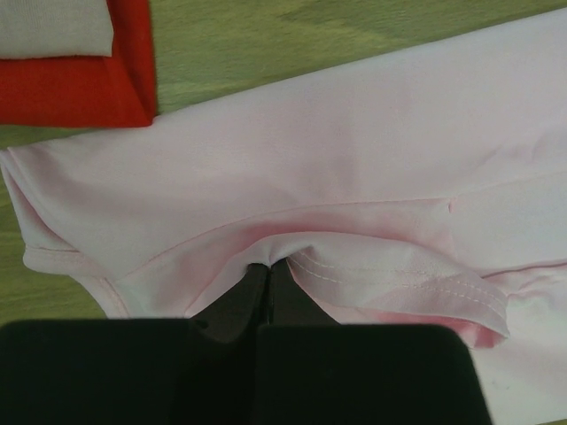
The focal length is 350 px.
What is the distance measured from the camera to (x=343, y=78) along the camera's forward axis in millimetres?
173

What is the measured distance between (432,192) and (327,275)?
0.078 meters

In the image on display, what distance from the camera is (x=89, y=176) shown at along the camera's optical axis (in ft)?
0.558

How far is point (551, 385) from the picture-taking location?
227mm

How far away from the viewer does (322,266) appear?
168 millimetres

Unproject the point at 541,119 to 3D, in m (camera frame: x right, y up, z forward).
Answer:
(0.139, 0.053, 0.186)

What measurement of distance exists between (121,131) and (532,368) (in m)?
0.286

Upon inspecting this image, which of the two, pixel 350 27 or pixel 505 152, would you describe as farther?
pixel 505 152

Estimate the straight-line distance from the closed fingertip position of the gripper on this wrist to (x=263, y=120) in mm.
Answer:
71

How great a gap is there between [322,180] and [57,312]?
0.162 metres

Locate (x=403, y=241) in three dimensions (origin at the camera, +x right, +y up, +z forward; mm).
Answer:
(65, -14, 192)

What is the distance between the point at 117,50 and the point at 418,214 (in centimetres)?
16.7

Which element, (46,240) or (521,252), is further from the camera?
(521,252)

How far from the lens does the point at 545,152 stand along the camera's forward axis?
0.191m

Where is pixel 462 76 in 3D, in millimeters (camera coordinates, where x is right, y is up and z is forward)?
(92, 73, 178)

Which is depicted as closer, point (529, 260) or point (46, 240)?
point (46, 240)

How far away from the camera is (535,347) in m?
0.221

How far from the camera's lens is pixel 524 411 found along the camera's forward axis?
23.2cm

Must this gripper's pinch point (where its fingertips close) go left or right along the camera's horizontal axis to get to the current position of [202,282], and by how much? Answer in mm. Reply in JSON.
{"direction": "left", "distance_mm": 38}

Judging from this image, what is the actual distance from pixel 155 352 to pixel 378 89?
0.570ft

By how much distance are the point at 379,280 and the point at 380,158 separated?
0.063m

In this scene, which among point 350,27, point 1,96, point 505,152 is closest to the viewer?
point 1,96

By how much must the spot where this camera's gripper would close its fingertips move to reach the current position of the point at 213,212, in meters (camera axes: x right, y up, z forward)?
(-0.031, 0.021, 0.033)

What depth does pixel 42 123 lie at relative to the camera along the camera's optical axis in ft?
0.487

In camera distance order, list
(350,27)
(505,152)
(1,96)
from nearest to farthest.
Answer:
(1,96)
(350,27)
(505,152)

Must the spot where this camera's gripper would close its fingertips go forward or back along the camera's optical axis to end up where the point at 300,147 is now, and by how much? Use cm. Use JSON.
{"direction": "forward", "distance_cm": 2.9}

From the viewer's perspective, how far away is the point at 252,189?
0.594ft
